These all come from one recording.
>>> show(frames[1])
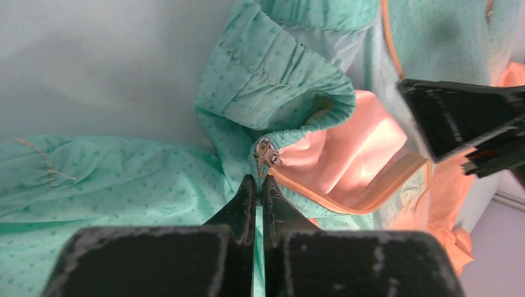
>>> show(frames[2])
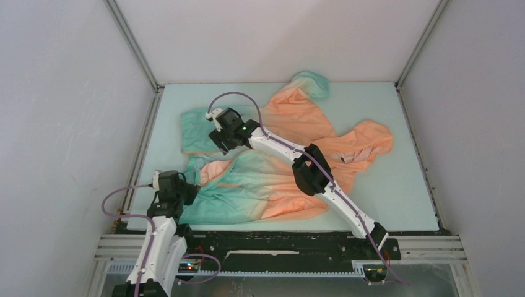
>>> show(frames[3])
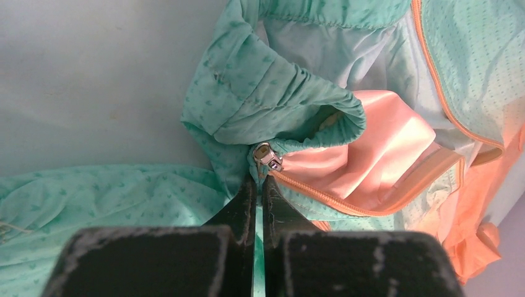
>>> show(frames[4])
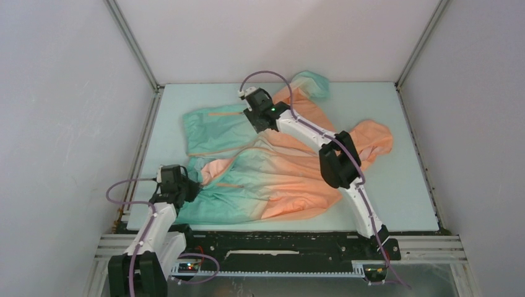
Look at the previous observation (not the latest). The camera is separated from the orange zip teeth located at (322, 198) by 0.16 m.
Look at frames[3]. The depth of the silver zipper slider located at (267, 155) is 0.14 m.
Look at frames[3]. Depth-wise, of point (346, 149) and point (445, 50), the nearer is point (346, 149).
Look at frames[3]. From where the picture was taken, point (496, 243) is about 0.59 m away.
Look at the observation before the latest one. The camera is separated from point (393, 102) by 0.17 m.
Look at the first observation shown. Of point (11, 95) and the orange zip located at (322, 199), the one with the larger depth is the orange zip located at (322, 199).
